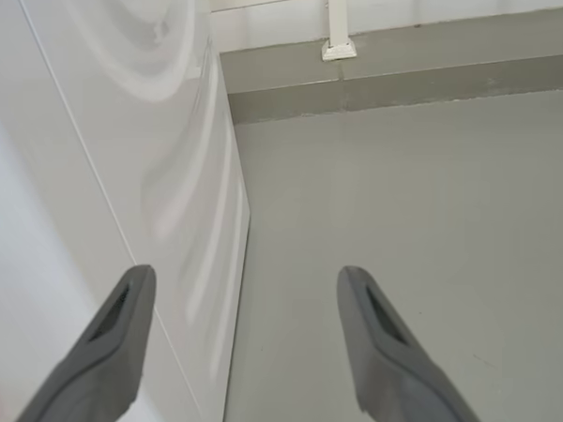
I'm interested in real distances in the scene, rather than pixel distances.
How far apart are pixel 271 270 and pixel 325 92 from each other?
43.6 centimetres

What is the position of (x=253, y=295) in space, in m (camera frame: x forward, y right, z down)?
(0.613, -0.039, 0.114)

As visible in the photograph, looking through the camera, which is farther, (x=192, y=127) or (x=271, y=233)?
(x=271, y=233)

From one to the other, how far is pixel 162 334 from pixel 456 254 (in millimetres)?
439

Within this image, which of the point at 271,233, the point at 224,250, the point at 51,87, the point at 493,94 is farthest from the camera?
the point at 493,94

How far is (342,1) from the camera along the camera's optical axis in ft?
2.890

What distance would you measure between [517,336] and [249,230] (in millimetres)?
374

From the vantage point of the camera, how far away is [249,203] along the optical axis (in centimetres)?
75.8

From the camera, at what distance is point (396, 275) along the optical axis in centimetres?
61.3

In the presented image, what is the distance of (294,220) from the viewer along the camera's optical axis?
0.716 m

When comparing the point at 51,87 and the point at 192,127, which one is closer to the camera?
the point at 51,87

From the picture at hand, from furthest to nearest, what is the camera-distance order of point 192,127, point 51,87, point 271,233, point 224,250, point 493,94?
point 493,94, point 271,233, point 224,250, point 192,127, point 51,87

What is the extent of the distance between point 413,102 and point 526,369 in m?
0.577

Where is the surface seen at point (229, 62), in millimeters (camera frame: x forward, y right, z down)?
(1038, -122, -340)

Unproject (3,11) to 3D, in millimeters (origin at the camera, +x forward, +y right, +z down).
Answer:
(170, -112, -80)

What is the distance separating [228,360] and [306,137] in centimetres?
49.2

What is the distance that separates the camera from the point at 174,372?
0.343m

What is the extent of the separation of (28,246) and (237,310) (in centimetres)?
41.3

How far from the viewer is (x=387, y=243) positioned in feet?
2.169

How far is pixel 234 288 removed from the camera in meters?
0.578

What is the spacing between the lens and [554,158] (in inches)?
29.65

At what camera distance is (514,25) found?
1003 millimetres

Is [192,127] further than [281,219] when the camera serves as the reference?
No
